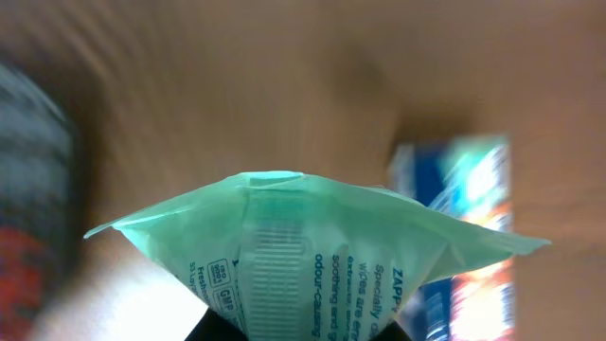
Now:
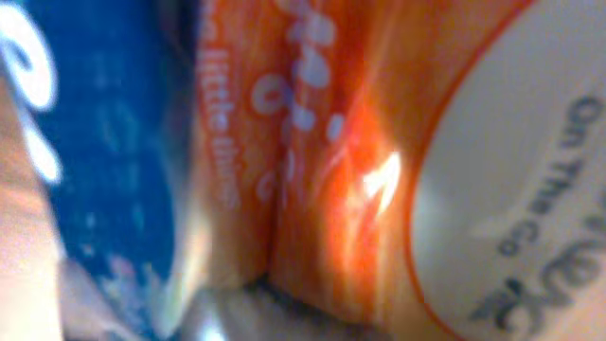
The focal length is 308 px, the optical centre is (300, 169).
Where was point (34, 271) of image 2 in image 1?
[145, 299]
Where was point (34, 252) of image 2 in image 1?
[145, 284]
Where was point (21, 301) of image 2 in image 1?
[134, 327]
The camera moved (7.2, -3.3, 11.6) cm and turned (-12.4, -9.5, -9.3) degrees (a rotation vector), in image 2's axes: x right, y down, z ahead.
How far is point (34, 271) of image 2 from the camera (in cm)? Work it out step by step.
In image 1: (145, 299)
Lens distortion: small
With the camera's turn undone = (145, 299) rotated by (12.4, 9.5, 9.3) degrees = (200, 201)
Shift in x = 200 - 34 = 166 px
Pixels from centre = 200 - 300 = -100 px
Depth = (focal length × move right - pixels from centre × move ahead) / shift = (308 × 7.2 - (-100) × 11.6) / 166 = (2217.6 - (-1160)) / 166 = 3377.6 / 166 = 20.3 cm
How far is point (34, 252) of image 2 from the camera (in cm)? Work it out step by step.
In image 1: (145, 284)
Lens distortion: small
With the camera's turn undone = (145, 284) rotated by (12.4, 9.5, 9.3) degrees = (200, 189)
Shift in x = 200 - 34 = 166 px
Pixels from centre = 200 - 300 = -100 px
Depth = (focal length × move right - pixels from centre × move ahead) / shift = (308 × 7.2 - (-100) × 11.6) / 166 = (2217.6 - (-1160)) / 166 = 3377.6 / 166 = 20.3 cm
